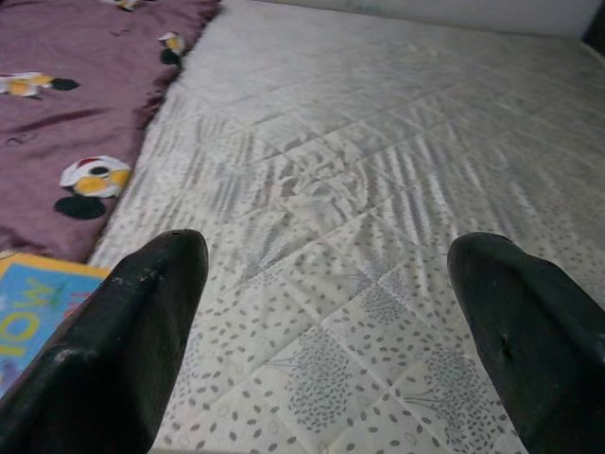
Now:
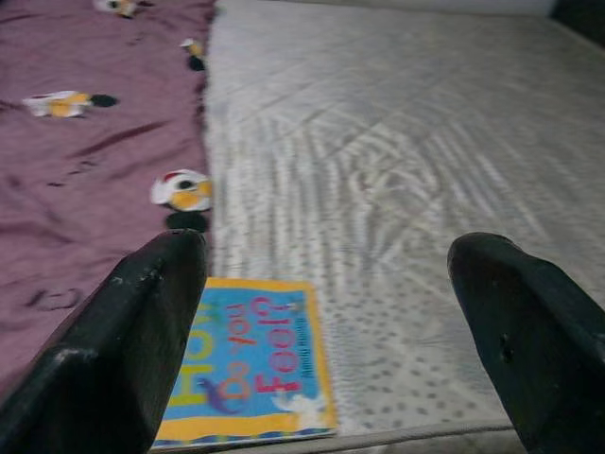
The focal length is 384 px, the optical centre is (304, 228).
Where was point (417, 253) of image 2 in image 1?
[309, 268]
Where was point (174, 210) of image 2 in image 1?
[74, 194]
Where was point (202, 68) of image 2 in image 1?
[176, 62]
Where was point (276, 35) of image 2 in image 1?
[270, 37]
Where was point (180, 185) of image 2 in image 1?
[91, 171]
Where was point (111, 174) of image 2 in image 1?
[32, 153]
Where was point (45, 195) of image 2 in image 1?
out of view
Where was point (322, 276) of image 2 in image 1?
hidden
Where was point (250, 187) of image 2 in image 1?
[169, 181]
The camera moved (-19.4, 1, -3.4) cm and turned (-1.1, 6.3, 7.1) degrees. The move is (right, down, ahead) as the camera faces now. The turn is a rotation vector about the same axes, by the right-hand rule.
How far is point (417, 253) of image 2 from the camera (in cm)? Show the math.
Match in image 1: (309, 268)
Lens distortion: small
Without the rotation = (309, 268) rotated by (1.1, -6.3, -7.1) degrees = (271, 262)
Disparity in x = 271 − 417 = -146 px
Pixels from centre = 271 − 304 = -33 px
Depth = (focal length × move right − pixels from centre × move ahead) / disparity = (384 × (-19.4) − (-33) × (-3.4)) / (-146) = (-7449.6 − 112.2) / (-146) = -7561.8 / (-146) = 51.8 cm
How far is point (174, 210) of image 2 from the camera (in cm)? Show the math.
Match in image 1: (74, 194)
Lens distortion: small
Without the rotation = (74, 194) rotated by (1.1, -6.3, -7.1) degrees = (9, 217)
Disparity in x = 9 − 174 = -165 px
Pixels from centre = 9 − 304 = -295 px
Depth = (focal length × move right − pixels from centre × move ahead) / disparity = (384 × (-19.4) − (-295) × (-3.4)) / (-165) = (-7449.6 − 1003) / (-165) = -8452.6 / (-165) = 51.2 cm
